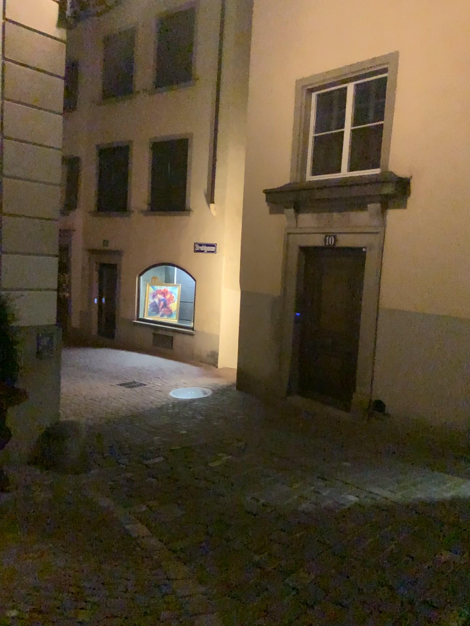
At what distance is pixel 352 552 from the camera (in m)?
3.37

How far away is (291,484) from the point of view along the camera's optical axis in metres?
4.55

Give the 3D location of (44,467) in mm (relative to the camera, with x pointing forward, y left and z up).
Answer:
(4617, 1683, -1427)

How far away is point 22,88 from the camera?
4.44 m

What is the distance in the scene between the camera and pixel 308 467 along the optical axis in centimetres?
499

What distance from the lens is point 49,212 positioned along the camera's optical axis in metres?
4.62

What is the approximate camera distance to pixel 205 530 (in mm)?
3629

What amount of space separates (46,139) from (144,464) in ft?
10.1

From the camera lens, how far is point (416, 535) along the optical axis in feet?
12.0

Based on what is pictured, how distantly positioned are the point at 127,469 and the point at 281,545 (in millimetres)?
1829

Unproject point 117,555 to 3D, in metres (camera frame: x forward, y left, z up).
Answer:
(3.19, 0.71, -1.52)

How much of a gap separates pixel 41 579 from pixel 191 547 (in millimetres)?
956

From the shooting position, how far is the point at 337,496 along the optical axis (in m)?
4.30

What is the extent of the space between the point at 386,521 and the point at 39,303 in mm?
3390

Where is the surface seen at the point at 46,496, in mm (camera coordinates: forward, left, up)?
(3961, 1425, -1447)

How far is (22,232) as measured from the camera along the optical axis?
177 inches
